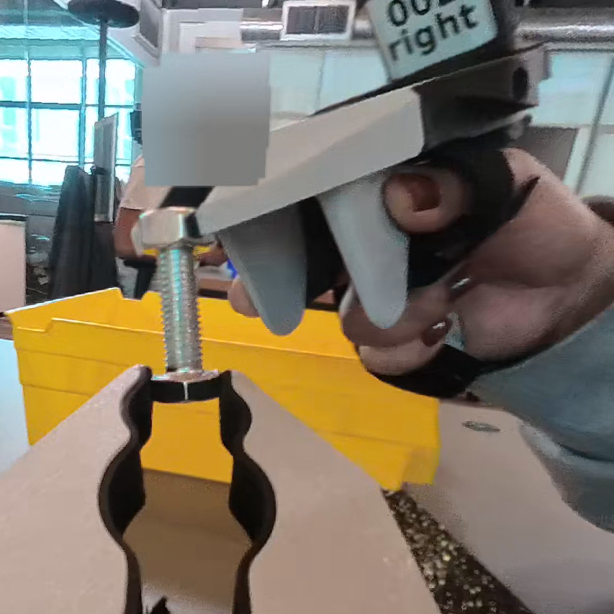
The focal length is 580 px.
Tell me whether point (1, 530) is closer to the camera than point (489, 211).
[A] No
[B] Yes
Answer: [B] Yes
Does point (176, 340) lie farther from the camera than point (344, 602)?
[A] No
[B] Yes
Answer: [B] Yes
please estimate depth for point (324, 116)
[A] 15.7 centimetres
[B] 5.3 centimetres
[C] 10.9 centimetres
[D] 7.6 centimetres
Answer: [A] 15.7 centimetres
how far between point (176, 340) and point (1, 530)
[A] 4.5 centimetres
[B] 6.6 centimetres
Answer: [B] 6.6 centimetres
